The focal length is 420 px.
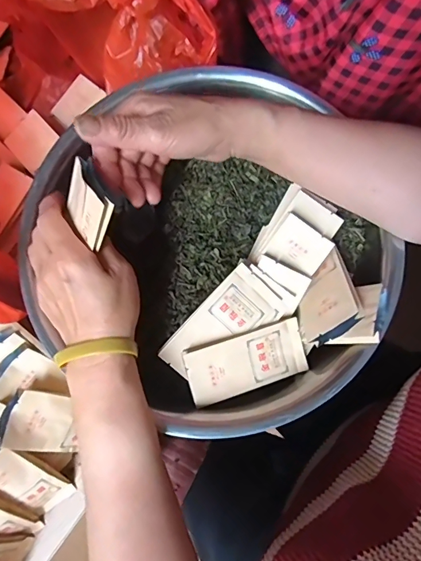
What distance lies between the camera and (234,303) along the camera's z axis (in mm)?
378

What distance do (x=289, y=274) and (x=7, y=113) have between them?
374 mm

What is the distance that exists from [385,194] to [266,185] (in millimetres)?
125

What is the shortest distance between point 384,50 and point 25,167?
0.382m

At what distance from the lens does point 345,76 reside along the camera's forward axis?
43.1cm

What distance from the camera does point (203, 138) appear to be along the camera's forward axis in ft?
0.993

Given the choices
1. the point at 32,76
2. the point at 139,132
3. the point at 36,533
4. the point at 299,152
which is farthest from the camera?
the point at 32,76

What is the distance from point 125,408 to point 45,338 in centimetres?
10.3

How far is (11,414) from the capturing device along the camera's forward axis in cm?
36.3

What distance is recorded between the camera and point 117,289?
0.326 meters

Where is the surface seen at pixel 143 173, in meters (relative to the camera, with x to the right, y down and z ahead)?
(-0.057, -0.091, 0.357)

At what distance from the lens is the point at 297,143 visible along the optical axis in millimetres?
325

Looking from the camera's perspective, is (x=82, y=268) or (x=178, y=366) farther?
(x=178, y=366)

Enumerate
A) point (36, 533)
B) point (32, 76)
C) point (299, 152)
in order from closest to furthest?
point (299, 152)
point (36, 533)
point (32, 76)

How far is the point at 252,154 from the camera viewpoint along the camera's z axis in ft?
1.099

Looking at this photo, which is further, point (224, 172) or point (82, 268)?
point (224, 172)

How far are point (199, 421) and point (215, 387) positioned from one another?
1.32 inches

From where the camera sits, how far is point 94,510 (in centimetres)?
30.4

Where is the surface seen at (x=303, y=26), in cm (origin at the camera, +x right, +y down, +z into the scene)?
(9.9, -27.3, 45.2)

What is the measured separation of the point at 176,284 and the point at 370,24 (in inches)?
11.22

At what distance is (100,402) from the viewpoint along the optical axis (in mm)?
315

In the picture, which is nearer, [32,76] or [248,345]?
[248,345]

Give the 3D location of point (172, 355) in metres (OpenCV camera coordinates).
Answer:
(-0.034, 0.067, 0.376)
